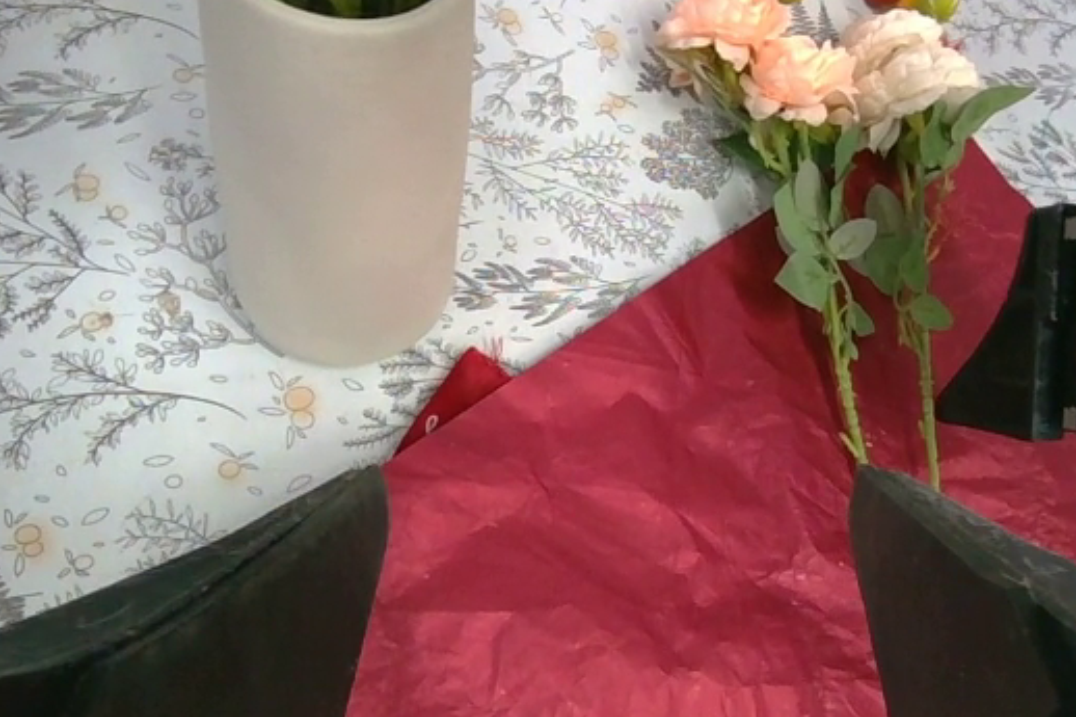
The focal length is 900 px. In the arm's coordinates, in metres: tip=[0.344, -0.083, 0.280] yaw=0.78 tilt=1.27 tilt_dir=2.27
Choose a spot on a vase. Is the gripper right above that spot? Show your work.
Vase: at (341, 92)
Spot straight below the gripper: (458, 641)
Error right in the picture: about -0.061 m
Error up in the picture: about 0.125 m
Picture right, in the arm's axes = (cos(yaw), sin(yaw)) = (cos(0.78), sin(0.78)) = (0.711, 0.703)
Picture up, in the arm's axes = (-sin(yaw), cos(yaw)) = (-0.703, 0.711)
Move = error right * picture right + error up * picture up = -0.061 * (0.711, 0.703) + 0.125 * (-0.703, 0.711) = (-0.131, 0.046) m
New position = tip + move = (0.344, -0.083) + (-0.131, 0.046) = (0.213, -0.037) m
Length of the move = sqrt((-0.131)^2 + 0.046^2) = 0.139 m
Lined up (within 0.02 m)? 0.139 >= 0.02, so no
